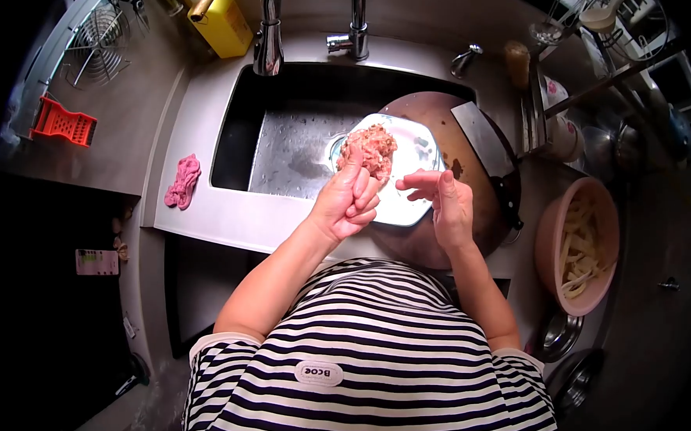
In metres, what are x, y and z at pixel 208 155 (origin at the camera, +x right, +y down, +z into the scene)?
(-0.335, -0.147, 0.505)

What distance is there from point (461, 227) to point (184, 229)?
598mm

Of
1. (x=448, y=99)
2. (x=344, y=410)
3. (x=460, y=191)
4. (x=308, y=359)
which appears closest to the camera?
(x=344, y=410)

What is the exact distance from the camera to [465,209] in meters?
0.25

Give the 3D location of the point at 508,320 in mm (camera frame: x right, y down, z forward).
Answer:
(253, 165, 285)

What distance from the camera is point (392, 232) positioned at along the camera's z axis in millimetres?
435

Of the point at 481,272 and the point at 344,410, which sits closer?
the point at 344,410

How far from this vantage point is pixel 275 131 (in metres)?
0.72

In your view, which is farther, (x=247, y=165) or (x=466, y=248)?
(x=247, y=165)

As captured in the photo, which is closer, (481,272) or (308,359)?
(308,359)

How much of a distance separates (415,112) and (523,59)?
0.30 m

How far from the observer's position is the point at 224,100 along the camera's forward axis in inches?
20.18

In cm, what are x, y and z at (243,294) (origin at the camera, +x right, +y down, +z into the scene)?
(-14.0, 10.7, 29.4)

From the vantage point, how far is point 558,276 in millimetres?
339

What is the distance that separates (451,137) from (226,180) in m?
0.66

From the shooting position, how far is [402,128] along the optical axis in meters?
0.43

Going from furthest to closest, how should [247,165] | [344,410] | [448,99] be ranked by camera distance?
1. [247,165]
2. [448,99]
3. [344,410]

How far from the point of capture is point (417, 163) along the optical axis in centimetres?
43.7

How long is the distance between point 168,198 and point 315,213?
0.45 metres

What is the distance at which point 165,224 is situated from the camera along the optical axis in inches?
19.90

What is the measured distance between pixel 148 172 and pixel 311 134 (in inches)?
19.82

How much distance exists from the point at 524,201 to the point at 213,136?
0.78 metres

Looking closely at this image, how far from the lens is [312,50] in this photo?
0.51m
